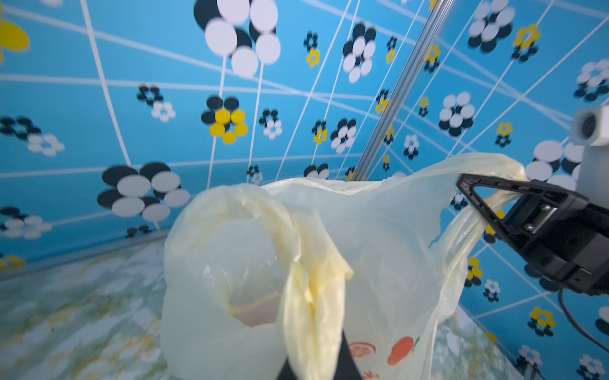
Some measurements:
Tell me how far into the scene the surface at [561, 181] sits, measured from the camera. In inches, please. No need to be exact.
19 inches
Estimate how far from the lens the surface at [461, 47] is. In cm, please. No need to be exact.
60 centimeters
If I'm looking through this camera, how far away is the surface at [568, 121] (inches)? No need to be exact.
18 inches
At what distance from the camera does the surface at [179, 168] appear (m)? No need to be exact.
0.49 meters
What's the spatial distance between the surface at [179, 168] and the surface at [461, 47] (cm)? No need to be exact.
80 centimeters
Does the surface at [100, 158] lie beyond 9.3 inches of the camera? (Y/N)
Y
